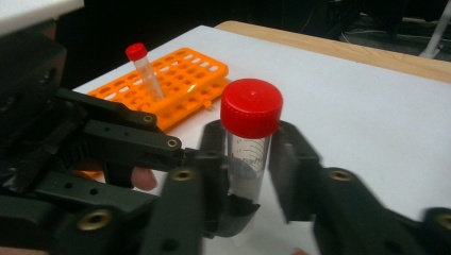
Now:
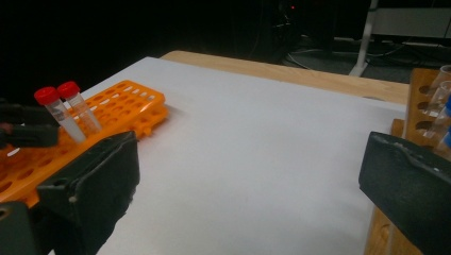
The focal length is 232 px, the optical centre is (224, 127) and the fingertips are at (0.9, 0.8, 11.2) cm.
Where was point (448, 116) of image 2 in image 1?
out of view
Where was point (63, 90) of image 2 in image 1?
[132, 52]
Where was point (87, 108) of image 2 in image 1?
[151, 73]
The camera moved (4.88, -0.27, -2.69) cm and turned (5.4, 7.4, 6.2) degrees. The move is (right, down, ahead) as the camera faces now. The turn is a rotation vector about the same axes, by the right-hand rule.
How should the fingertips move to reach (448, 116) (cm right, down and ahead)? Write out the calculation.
In image 1: out of view, so can't triangulate
Depth by eye ≈ 16.2 cm
Right of the camera ≈ 15.8 cm
Down from the camera ≈ -0.8 cm
Offset = (right, down, depth) - fingertips = (15.8, -0.8, 16.2) - (0.9, 0.8, 11.2) = (14.9, -1.6, 5.0) cm
Is that point where the fingertips would close? no
